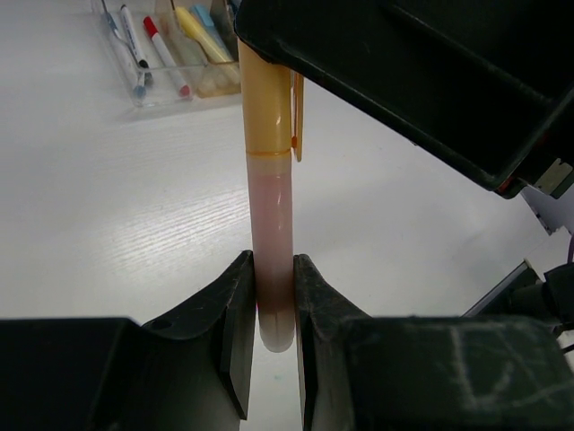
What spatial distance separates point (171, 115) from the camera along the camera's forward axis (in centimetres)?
42.8

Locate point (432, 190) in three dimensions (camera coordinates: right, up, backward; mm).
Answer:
(242, 50, -590)

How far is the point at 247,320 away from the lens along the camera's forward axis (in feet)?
0.254

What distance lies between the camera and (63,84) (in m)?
0.383

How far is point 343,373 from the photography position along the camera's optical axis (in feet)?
0.107

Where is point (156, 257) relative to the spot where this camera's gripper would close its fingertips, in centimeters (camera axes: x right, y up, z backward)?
(-12.8, -2.1, -20.4)

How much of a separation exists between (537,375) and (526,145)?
0.074 meters

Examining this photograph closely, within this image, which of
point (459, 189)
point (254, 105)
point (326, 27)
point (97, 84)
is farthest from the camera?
point (459, 189)

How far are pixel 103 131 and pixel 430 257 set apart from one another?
466 millimetres

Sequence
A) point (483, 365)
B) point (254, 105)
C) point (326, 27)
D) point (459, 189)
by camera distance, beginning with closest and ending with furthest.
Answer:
point (483, 365)
point (326, 27)
point (254, 105)
point (459, 189)

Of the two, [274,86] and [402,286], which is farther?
[402,286]

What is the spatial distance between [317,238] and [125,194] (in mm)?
230

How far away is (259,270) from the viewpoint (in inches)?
4.84

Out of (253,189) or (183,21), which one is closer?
(253,189)

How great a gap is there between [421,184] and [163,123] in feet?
1.343

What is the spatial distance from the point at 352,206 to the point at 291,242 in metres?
0.385

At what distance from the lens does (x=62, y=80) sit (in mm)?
384

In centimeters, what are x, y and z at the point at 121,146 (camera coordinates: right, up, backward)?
(-18.5, 8.1, -38.4)

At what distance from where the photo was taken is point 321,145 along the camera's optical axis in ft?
1.701

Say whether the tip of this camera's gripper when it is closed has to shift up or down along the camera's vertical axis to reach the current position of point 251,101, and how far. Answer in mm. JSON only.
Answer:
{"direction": "up", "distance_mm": 50}

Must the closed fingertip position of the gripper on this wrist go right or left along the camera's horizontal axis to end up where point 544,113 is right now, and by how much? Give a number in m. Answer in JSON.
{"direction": "right", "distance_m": 0.067}

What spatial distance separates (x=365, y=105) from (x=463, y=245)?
0.553 meters

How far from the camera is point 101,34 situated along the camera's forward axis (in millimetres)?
431

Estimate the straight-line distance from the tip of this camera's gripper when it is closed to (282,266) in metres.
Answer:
0.029

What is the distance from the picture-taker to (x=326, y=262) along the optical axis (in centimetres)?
44.0

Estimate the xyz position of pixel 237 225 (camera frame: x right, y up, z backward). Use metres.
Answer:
(-0.061, -0.006, -0.407)

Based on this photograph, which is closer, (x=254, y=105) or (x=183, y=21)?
(x=254, y=105)
